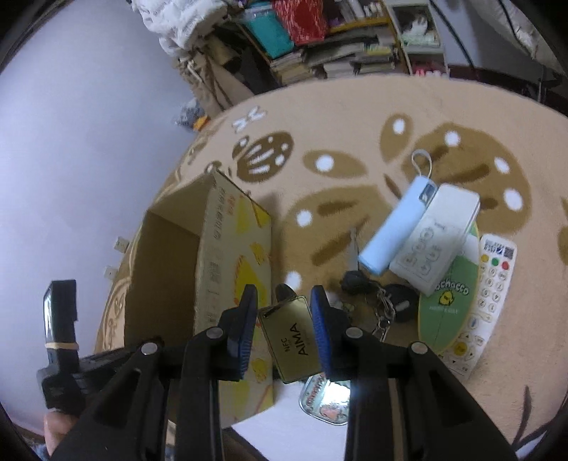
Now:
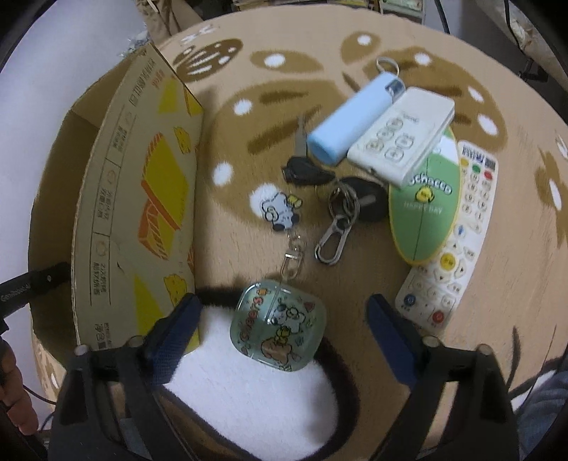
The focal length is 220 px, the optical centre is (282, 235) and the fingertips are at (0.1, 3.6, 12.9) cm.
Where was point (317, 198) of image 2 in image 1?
[366, 303]
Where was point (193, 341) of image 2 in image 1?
[267, 401]
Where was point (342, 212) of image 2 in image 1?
[384, 315]
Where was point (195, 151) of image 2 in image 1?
[268, 259]
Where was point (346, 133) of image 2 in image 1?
[388, 251]
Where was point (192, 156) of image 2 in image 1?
[267, 264]
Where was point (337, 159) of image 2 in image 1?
[381, 273]
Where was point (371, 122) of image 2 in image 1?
[407, 234]
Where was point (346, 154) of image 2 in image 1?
[388, 267]
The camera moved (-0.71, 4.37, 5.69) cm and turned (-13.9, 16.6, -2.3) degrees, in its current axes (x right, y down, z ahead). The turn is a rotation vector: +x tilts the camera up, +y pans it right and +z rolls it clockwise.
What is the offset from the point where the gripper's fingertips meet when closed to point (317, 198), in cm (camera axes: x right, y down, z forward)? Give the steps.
Same point in image 1: (366, 303)
Lens distortion: too large to triangulate
Depth by eye: about 15.5 cm
Right of the camera = (x - centre x) * depth / focal length = (317 - 282) * 15.5 / 220 = 2.5 cm
Down from the camera = (y - centre y) * depth / focal length = (198 - 235) * 15.5 / 220 = -2.6 cm
From the fingertips = (right, down, depth) - fingertips = (2.5, -2.6, 15.5) - (0.1, 3.6, 12.9) = (2.4, -6.2, 2.6) cm
Is that point where the fingertips would close? no
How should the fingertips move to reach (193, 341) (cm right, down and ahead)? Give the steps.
Same point in image 1: (267, 401)
Lens distortion: too large to triangulate
Depth by eye: about 14.6 cm
Right of the camera: about -6.9 cm
Down from the camera: about 8.2 cm
From the fingertips = (right, down, depth) - fingertips = (-6.9, 8.2, 14.6) - (0.1, 3.6, 12.9) = (-7.0, 4.6, 1.7) cm
Is that point where the fingertips would close? no
